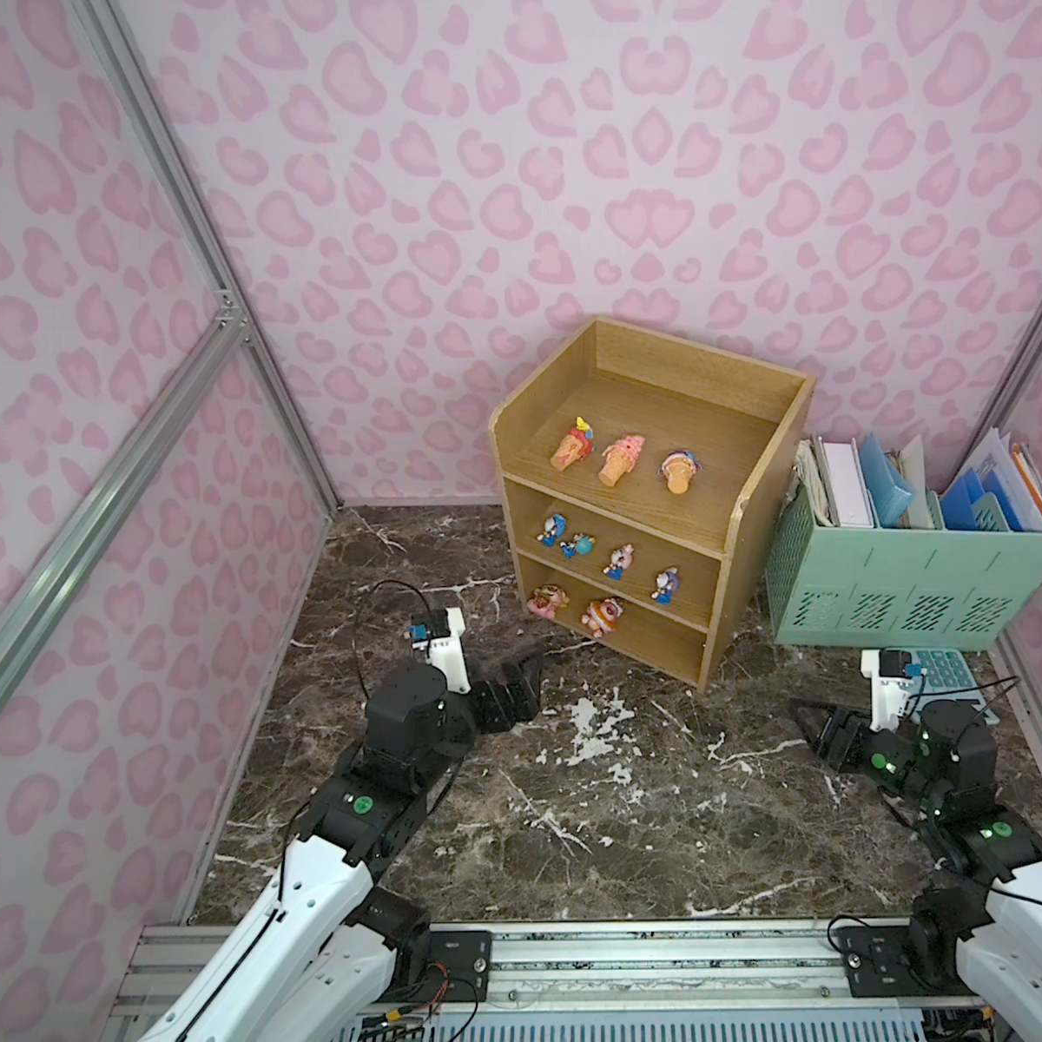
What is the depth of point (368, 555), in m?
1.164
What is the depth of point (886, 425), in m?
1.153
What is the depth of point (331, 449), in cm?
118.8
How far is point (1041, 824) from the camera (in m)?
0.852
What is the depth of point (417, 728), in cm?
56.7
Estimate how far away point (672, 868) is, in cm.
82.6
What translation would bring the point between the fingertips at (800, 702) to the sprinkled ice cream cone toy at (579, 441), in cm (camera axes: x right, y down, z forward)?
-27.5, -32.5, 0.4
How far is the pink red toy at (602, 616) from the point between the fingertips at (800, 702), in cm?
32.5
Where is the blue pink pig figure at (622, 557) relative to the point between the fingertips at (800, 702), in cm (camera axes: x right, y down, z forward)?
-22.0, -18.0, 8.3
